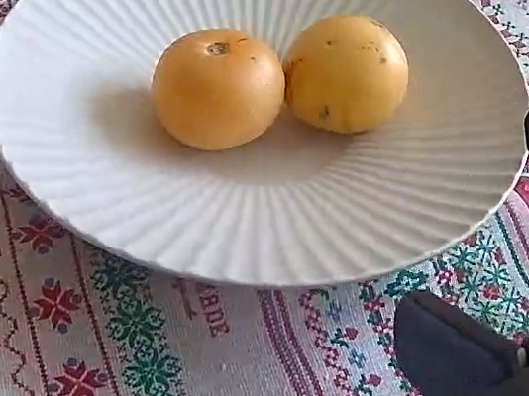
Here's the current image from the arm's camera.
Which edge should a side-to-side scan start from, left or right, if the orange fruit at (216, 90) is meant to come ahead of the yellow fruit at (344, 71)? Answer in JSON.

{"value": "left"}

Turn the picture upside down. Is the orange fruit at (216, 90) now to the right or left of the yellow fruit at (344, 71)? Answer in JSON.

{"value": "right"}

